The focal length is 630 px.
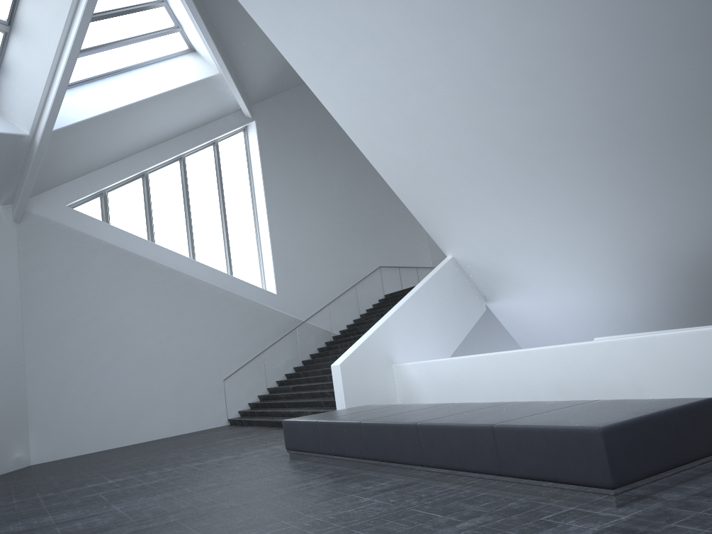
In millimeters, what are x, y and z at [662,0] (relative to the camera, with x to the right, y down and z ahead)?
(3523, -3064, 7224)

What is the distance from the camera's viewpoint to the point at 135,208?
17.7m

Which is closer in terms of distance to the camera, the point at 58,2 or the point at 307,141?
the point at 58,2

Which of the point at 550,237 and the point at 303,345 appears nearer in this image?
the point at 550,237

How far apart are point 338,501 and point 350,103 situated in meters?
9.13

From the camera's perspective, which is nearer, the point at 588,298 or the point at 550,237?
the point at 550,237

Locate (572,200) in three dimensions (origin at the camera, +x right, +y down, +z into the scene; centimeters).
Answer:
(401, -124, 1164)

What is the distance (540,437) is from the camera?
504 cm

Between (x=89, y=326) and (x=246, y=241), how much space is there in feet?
20.1

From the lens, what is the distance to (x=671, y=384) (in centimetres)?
808

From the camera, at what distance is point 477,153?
39.6ft

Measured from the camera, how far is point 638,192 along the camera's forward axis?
409 inches

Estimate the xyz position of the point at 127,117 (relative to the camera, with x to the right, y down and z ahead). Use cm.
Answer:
(-578, -377, 1584)

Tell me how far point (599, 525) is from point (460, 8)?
737 cm

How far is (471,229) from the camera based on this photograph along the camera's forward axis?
49.4 ft

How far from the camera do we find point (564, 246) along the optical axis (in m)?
13.3

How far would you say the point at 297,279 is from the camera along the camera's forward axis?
68.2 ft

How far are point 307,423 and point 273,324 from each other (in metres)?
11.2

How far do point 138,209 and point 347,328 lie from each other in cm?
773

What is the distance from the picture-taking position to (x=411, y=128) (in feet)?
41.5

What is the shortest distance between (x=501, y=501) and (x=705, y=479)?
159cm

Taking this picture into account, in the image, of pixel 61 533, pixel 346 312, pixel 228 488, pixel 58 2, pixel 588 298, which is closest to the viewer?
pixel 61 533

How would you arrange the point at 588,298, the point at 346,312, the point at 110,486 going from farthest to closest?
the point at 346,312 → the point at 588,298 → the point at 110,486
